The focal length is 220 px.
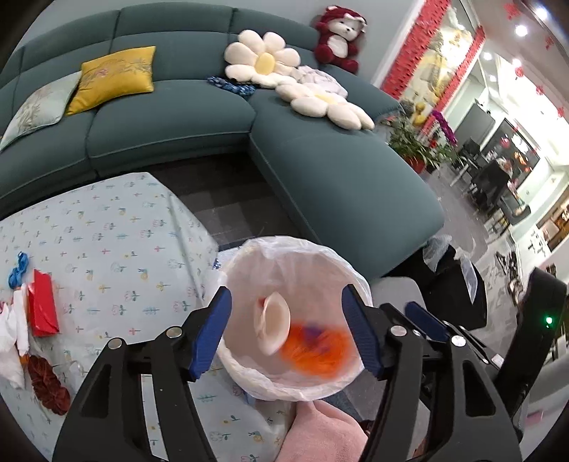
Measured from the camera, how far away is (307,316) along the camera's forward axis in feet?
1.486

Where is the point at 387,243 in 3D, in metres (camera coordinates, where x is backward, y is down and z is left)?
(-0.580, 0.036, -0.292)

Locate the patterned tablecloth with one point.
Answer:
(117,242)

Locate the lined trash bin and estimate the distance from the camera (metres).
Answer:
(302, 249), 0.354 metres

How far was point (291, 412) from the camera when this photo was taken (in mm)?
273

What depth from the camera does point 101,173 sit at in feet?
1.993

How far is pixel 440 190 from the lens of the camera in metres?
2.444

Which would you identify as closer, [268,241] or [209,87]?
[268,241]

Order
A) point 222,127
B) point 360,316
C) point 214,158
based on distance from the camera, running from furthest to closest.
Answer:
point 214,158, point 222,127, point 360,316

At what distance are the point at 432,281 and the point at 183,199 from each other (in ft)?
3.779

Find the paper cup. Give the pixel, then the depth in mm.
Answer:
(272,327), 310 mm

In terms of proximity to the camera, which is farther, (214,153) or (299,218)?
(214,153)

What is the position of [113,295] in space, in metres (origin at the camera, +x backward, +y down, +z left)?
(-0.232, 0.091, 0.244)

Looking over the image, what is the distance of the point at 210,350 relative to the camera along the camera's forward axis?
0.274 feet

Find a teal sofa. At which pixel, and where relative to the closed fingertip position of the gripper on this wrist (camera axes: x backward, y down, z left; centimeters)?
(171, 117), offset (-51.8, -45.2, 41.9)

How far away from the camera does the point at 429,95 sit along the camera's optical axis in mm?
1640

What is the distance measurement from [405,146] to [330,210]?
1325mm

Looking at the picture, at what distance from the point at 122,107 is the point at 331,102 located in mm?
934

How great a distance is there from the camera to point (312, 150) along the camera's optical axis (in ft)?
2.293

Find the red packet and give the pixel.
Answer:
(44, 309)

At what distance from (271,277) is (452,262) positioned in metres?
0.819

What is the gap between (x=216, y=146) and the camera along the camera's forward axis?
2.756 feet
